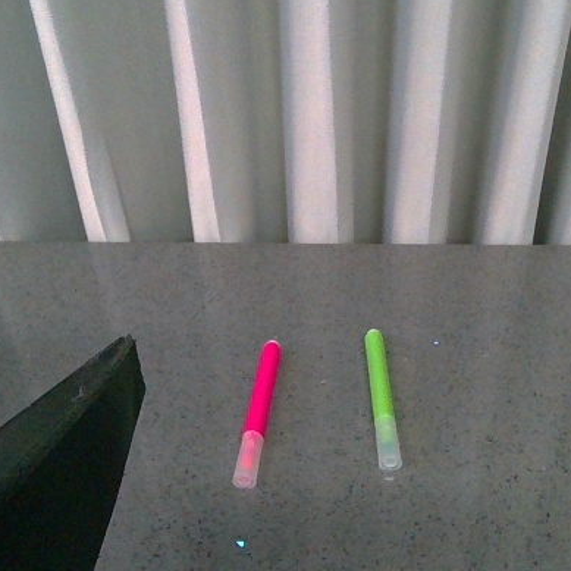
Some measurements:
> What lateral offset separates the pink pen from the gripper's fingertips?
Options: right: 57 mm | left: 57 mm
left: 57 mm
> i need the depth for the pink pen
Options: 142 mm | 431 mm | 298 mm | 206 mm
431 mm
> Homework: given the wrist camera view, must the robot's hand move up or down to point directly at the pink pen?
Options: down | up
down
